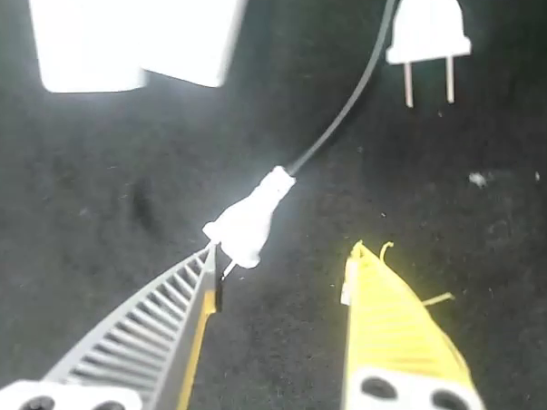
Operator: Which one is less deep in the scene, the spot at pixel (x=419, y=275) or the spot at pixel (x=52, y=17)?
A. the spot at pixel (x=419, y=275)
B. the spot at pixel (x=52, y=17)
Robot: B
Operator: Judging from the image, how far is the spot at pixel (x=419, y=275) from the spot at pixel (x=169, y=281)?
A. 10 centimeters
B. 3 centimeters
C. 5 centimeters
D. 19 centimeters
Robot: A
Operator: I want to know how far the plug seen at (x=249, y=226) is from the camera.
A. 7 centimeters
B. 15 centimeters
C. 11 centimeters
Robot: B
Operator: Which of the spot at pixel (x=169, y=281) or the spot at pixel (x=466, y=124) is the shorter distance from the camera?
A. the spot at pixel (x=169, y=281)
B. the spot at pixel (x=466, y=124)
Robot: A
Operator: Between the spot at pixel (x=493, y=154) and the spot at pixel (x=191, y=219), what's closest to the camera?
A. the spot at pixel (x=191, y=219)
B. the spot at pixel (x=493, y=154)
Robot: B
